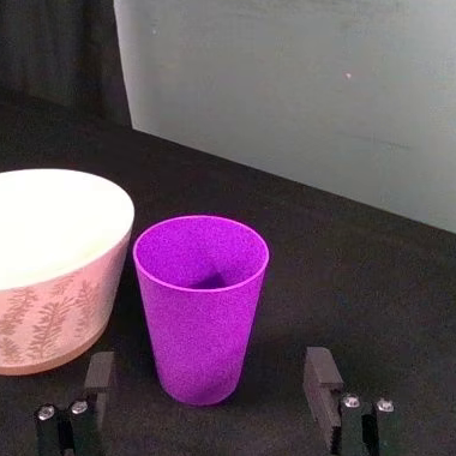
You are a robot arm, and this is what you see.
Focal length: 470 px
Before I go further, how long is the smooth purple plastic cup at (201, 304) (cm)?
10.0 centimetres
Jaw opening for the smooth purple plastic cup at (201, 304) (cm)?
5.6 centimetres
